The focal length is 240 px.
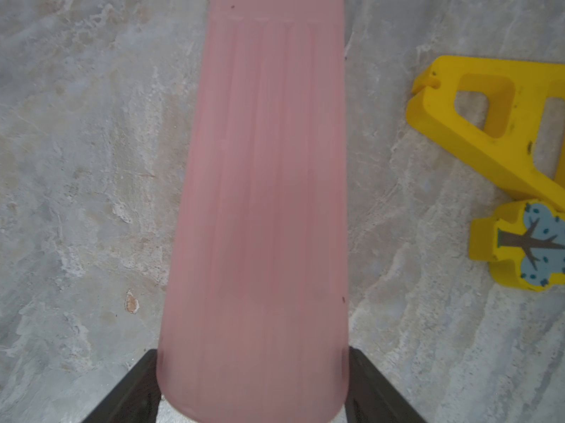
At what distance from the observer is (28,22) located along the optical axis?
139mm

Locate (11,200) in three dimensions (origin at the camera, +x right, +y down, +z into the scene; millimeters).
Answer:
(-165, -7, 124)

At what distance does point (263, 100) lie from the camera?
0.106 m

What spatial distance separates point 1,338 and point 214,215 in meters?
0.154

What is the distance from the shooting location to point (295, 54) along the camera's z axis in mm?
114

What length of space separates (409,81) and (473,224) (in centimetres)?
9.5

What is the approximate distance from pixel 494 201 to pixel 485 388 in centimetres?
10.9

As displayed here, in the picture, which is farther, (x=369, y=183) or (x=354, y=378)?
(x=369, y=183)

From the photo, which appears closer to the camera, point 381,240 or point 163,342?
point 163,342

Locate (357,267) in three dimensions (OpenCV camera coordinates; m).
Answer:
(0.045, 0.033, 0.154)

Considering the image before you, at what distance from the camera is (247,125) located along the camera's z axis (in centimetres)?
10.2

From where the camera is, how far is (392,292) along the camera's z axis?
0.156 meters

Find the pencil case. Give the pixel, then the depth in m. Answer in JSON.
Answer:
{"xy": [260, 183], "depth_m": 0.096}

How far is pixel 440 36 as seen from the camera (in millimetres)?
184

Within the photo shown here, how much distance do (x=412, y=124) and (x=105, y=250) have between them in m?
0.206

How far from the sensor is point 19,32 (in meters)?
0.137

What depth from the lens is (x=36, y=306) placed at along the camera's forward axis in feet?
0.393

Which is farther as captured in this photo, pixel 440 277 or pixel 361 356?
pixel 440 277
